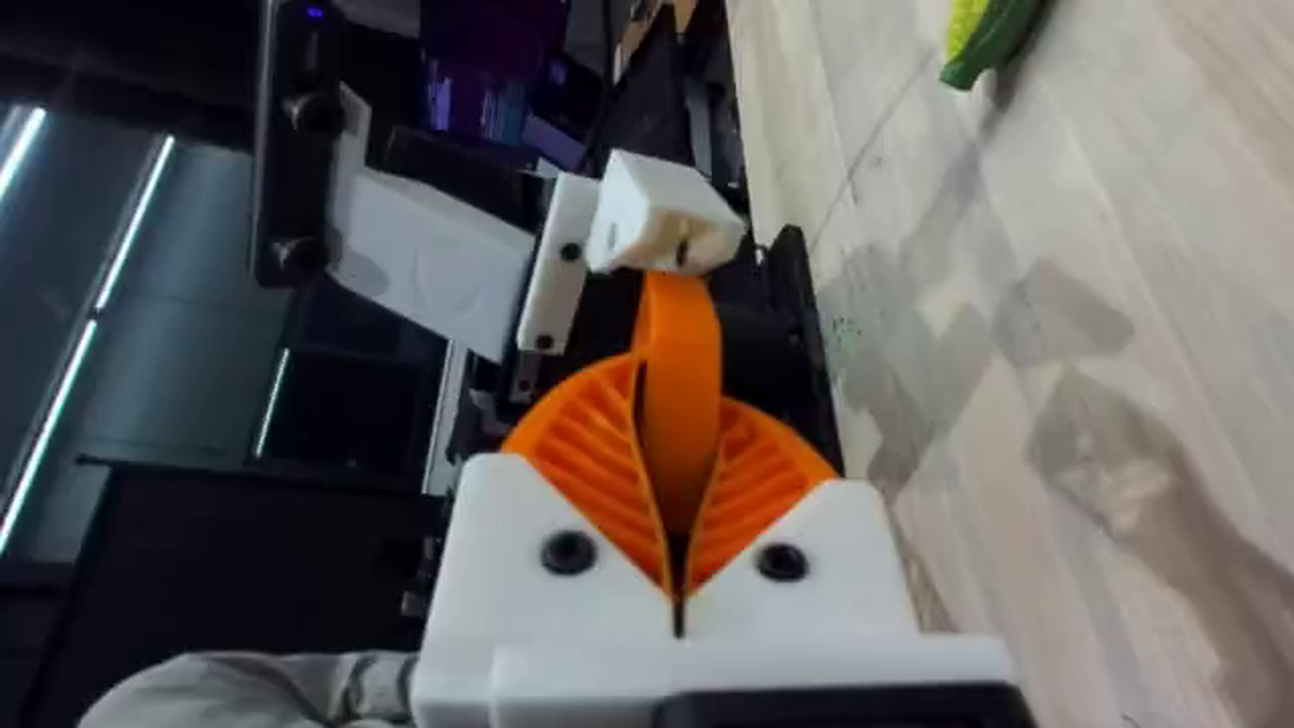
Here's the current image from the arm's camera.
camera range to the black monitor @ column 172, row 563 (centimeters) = 153.2
